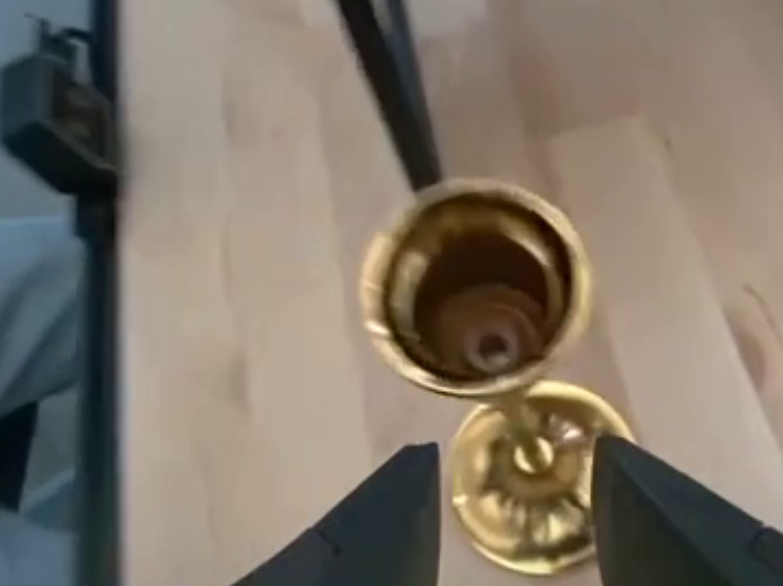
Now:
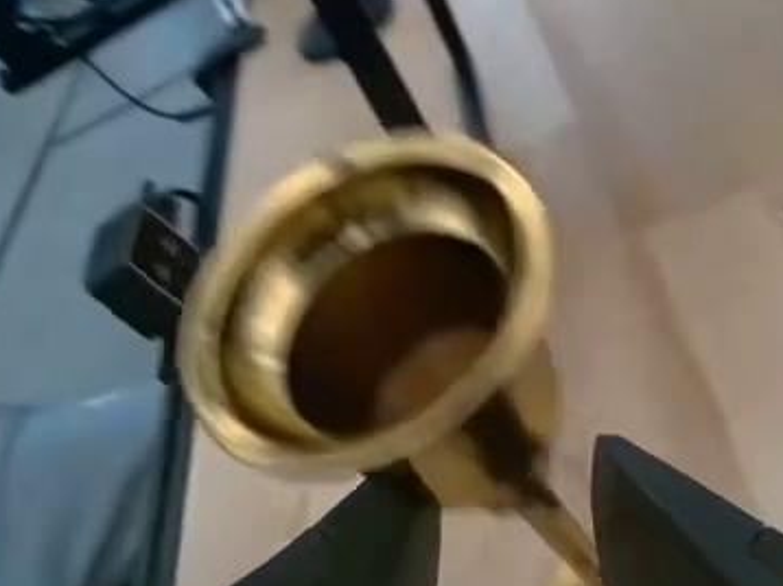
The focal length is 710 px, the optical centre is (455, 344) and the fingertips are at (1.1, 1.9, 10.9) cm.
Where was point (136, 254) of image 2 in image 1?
[54, 114]
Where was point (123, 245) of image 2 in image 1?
[38, 103]
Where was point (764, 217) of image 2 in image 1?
[644, 139]
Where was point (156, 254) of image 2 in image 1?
[69, 111]
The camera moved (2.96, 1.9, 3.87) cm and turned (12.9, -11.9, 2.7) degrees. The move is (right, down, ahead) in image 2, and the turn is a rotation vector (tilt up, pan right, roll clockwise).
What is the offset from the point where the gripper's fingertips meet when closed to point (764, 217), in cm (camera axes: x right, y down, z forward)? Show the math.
In image 1: (644, 139)
Lens distortion: small
Without the rotation = (644, 139) rotated by (-12.9, 11.9, -2.7) degrees = (795, 283)
Disparity in y = 283 - 217 = 66 px
Pixels from centre = 283 - 344 = -61 px
Depth = (focal length · move down - pixels from centre · move ahead) / disparity = (710 · 1.9 - (-61) · 3.87) / 66 = (1349 - (-236.07)) / 66 = 1585.07 / 66 = 24.0 cm
Right of the camera = (x - centre x) · depth / focal length = (764 - 455) · 24.0 / 710 = 10.4 cm
Down from the camera = (y - centre y) · depth / focal length = (217 - 344) · 24.0 / 710 = -4.3 cm
Offset = (right, down, depth) - fingertips = (10.4, -4.3, 24.0) - (1.1, 1.9, 10.9) = (9.3, -6.2, 13.1) cm
Between the fingers? no
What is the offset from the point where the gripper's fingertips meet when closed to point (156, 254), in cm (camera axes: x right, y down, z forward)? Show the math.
In image 1: (69, 111)
Lens distortion: small
Without the rotation = (69, 111) rotated by (-12.9, 11.9, -2.7) degrees = (249, 303)
Disparity in x = 249 - 156 = 93 px
Pixels from centre = 249 - 455 = -206 px
Depth = (focal length · move right - pixels from centre · move ahead) / disparity = (710 · 2.96 - (-206) · 3.87) / 93 = (2101.6 - (-797.22)) / 93 = 2898.82 / 93 = 31.2 cm
Right of the camera = (x - centre x) · depth / focal length = (156 - 455) · 31.2 / 710 = -13.1 cm
Down from the camera = (y - centre y) · depth / focal length = (254 - 344) · 31.2 / 710 = -4.0 cm
Offset = (right, down, depth) - fingertips = (-13.1, -4.0, 31.2) - (1.1, 1.9, 10.9) = (-14.2, -5.9, 20.3) cm
Between the fingers? no
